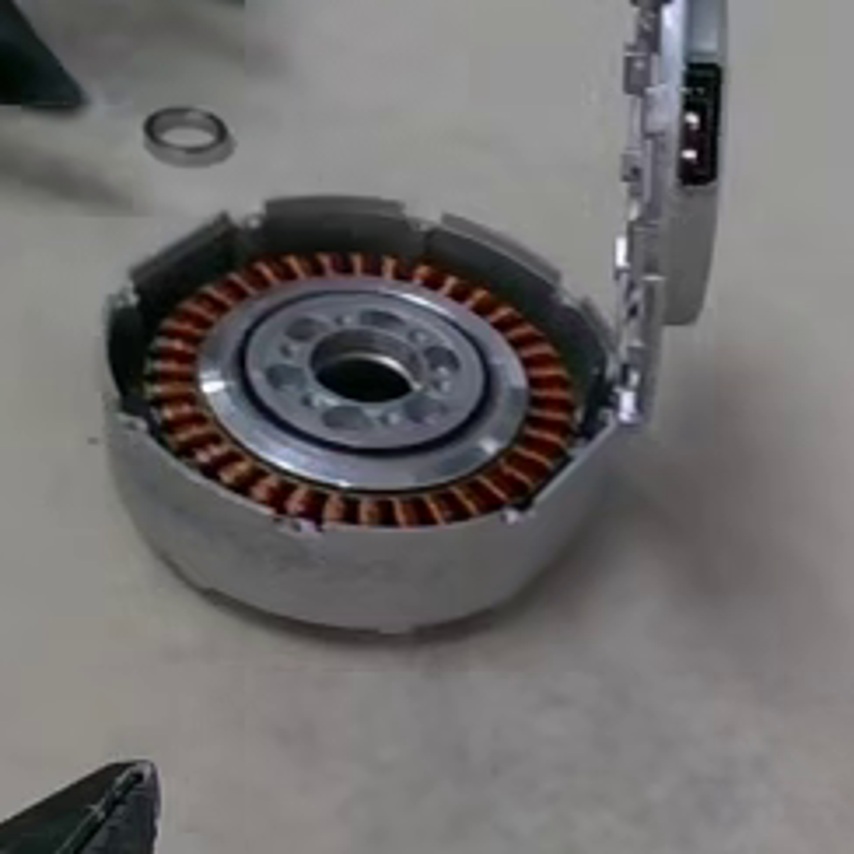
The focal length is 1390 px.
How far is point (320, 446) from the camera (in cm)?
21.7
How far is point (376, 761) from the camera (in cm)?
19.8
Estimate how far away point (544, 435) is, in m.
0.227
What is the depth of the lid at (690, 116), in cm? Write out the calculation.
Actual span: about 1.1 cm
Edges: (633, 114), (724, 118)
Span in pixels = sqrt((724 - 633)^2 + (118 - 114)^2) = 91 px
Distance from the camera = focal length * actual span / span in pixels = 1390 * 1.1 / 91 = 16.8 cm
